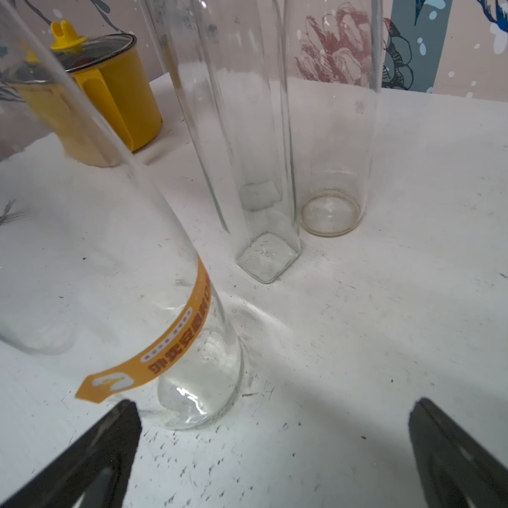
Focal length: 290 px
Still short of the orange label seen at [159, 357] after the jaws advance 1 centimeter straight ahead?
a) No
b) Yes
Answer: b
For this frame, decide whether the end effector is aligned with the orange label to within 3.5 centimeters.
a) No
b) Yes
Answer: a
